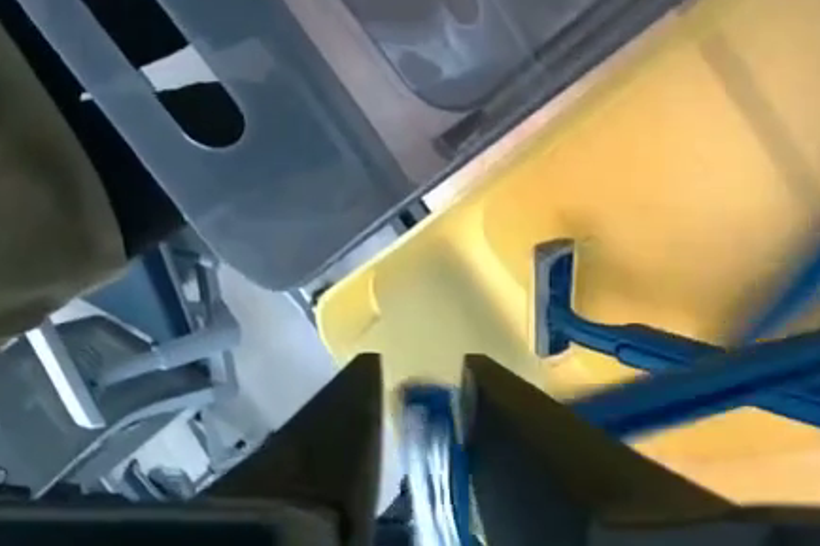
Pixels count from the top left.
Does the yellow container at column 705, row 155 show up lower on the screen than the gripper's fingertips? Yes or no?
No.
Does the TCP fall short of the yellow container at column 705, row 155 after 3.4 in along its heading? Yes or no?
no
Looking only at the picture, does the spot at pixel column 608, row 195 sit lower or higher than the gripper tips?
In the picture, the spot at pixel column 608, row 195 appears higher than the gripper tips.
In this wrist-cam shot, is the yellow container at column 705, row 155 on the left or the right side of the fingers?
Easy: right.
